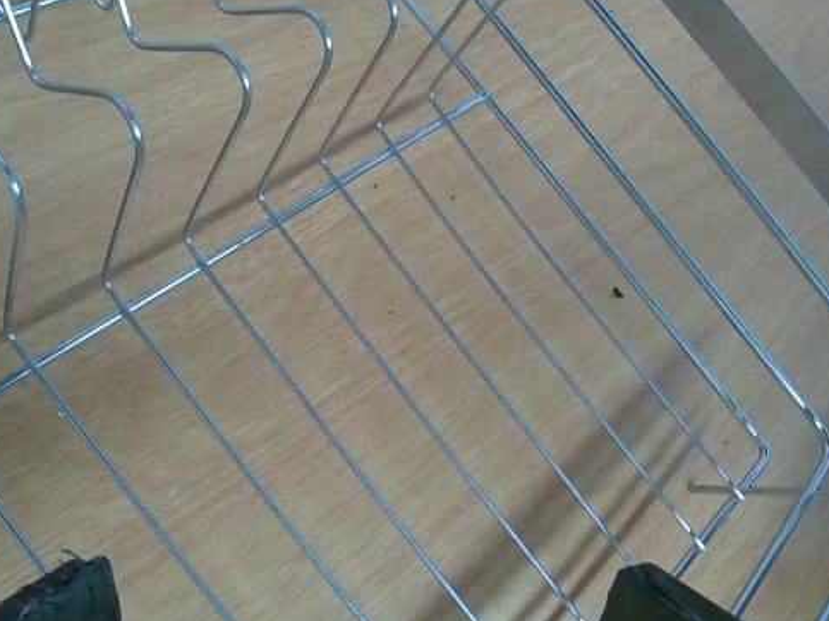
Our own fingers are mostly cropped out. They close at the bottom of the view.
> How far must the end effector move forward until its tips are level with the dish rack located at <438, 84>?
About 10.5 inches
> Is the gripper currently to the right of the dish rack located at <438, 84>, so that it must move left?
No
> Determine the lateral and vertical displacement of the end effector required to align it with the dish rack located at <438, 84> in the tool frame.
Right by 1.3 inches / up by 2.1 inches
